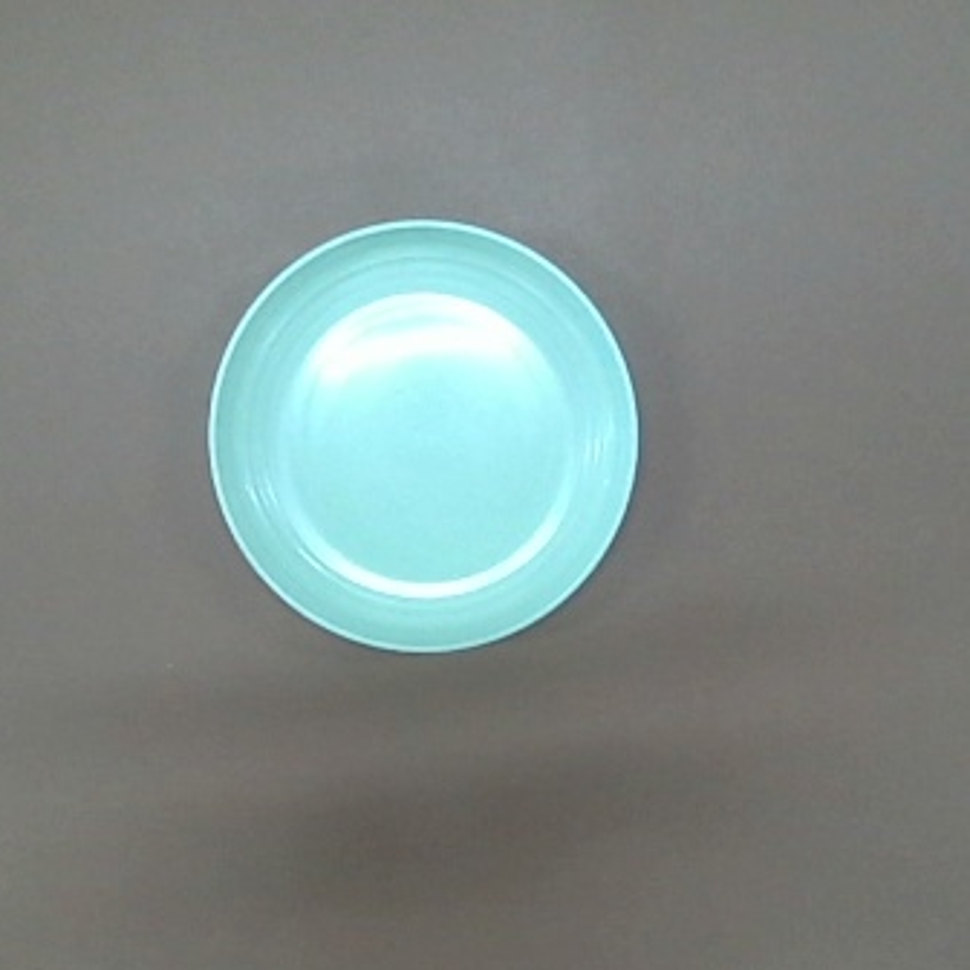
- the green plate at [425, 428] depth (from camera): 532 millimeters
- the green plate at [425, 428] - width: 196 millimeters
